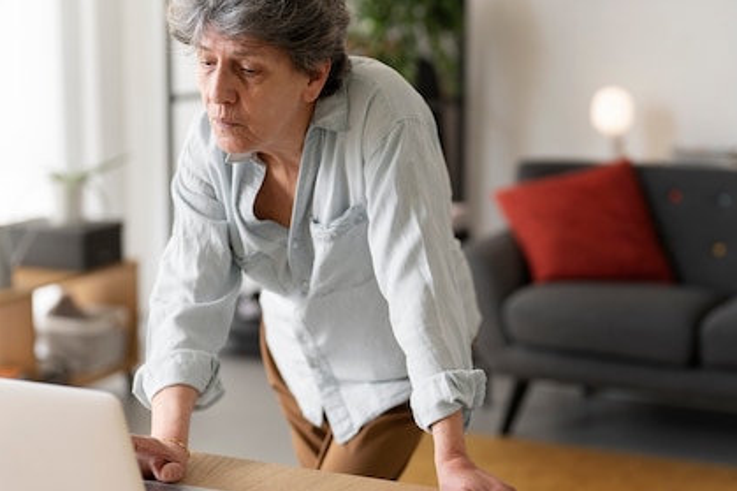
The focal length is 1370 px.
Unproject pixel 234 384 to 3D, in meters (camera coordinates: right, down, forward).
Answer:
(-0.46, 0.48, 4.72)

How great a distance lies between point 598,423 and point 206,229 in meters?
2.57

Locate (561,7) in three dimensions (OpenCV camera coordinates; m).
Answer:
(0.71, -0.87, 4.97)

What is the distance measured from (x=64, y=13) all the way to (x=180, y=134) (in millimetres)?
741

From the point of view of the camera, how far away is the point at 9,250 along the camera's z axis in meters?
4.18

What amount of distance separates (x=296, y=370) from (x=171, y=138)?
3090mm

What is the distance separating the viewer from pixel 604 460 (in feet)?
13.0

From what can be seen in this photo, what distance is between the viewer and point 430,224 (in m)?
1.83

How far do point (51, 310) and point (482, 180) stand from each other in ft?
5.53

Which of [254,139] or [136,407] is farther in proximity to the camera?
[136,407]

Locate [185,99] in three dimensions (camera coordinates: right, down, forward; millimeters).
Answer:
(-704, -563, 5309)

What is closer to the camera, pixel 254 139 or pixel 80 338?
pixel 254 139

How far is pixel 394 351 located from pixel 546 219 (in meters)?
2.34

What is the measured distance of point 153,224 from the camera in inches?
224

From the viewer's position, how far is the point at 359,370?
6.94ft

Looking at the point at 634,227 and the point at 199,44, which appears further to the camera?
the point at 634,227

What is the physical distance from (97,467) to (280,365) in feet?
2.57

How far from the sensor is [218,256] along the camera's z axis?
80.1 inches

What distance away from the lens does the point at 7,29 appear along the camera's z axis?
16.0 feet

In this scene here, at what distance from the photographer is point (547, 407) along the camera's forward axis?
4499mm

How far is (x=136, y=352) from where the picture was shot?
4.73m
